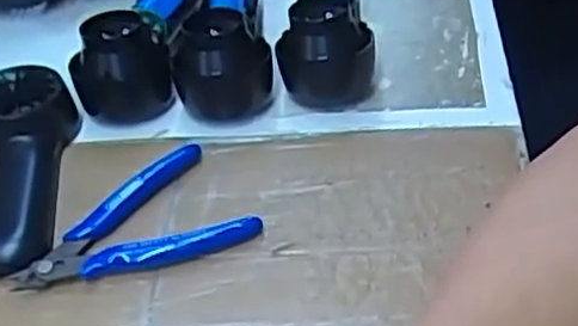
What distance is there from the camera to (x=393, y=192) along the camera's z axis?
1.444 ft

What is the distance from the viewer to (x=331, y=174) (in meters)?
0.457

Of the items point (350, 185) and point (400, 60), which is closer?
point (350, 185)

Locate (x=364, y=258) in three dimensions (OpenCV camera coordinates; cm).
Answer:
(3.9, 4.9, 41.1)

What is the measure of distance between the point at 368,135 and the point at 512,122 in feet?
0.289

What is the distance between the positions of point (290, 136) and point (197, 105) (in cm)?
6.1

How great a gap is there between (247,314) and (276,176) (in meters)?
0.096

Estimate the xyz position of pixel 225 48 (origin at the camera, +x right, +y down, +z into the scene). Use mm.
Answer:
(-37, -67, 476)

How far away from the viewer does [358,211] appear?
0.432 m

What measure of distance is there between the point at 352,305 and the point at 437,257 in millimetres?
52

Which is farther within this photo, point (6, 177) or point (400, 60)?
point (400, 60)

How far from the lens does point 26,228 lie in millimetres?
428

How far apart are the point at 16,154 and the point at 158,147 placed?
79 mm

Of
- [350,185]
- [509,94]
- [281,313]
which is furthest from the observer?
[509,94]

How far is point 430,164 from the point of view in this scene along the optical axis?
455 mm

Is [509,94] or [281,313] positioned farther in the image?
[509,94]

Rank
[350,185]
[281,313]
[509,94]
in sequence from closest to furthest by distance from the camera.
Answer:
1. [281,313]
2. [350,185]
3. [509,94]

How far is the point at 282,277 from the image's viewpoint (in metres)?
0.406

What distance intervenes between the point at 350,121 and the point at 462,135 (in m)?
0.069

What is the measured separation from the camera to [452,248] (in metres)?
0.409

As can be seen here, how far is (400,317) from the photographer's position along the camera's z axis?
38.2 centimetres

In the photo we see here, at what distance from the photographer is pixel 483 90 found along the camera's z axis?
502 mm

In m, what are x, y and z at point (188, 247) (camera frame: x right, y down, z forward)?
(-0.052, 0.044, 0.417)
